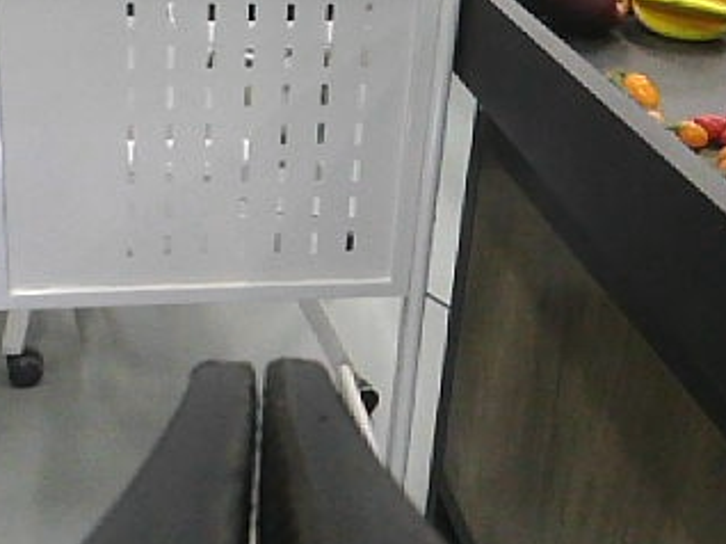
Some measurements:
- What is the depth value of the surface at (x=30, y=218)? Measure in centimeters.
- 113.5cm
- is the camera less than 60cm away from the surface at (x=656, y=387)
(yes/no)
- No
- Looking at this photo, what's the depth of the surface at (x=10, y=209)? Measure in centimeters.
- 112.5cm
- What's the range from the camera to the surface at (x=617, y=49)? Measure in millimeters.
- 1143mm
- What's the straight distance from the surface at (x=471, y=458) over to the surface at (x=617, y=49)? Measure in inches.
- 18.8in
